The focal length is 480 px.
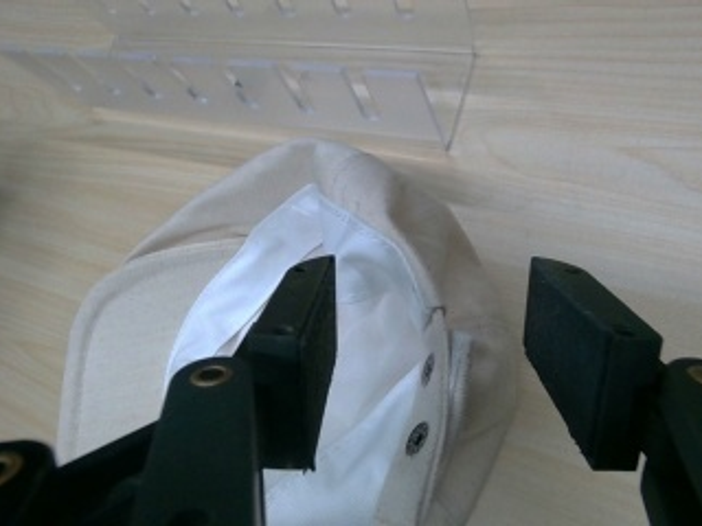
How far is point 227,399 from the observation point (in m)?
0.065

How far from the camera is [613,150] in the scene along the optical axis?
0.225 metres

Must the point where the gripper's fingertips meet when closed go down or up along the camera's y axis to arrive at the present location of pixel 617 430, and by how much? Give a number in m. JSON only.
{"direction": "down", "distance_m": 0.020}

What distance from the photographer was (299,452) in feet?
0.254

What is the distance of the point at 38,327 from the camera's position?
0.346m

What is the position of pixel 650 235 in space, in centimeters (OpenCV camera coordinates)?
(13.9, -1.3, 21.0)

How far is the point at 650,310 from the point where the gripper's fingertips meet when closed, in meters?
0.148

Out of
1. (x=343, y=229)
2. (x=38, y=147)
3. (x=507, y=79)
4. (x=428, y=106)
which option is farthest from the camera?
(x=38, y=147)

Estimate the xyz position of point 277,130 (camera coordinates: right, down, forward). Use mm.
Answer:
(-45, -83, 304)

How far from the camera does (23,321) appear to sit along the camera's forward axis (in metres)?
0.353

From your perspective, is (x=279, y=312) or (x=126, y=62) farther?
(x=126, y=62)

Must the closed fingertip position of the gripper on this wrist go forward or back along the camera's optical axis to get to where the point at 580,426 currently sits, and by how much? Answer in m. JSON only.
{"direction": "back", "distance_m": 0.035}

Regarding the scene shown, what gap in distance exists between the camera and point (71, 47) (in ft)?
1.365

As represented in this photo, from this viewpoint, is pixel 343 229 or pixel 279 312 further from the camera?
pixel 343 229

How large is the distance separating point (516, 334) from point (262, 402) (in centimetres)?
17.4

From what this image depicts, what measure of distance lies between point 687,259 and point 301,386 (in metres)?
0.204

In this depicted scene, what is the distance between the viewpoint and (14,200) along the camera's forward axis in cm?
39.2

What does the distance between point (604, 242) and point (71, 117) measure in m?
0.395

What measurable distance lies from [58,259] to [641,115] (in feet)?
1.252

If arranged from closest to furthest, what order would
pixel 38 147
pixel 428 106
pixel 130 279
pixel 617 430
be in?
pixel 617 430 → pixel 428 106 → pixel 130 279 → pixel 38 147

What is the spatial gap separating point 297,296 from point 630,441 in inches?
2.35

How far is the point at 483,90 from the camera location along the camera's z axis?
0.260 meters

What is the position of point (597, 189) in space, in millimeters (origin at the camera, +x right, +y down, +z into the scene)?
(121, -36, 224)

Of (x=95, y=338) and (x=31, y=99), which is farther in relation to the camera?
(x=31, y=99)

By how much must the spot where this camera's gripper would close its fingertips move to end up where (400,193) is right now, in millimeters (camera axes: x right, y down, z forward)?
(-1, -30, 53)

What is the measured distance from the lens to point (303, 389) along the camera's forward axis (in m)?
0.075
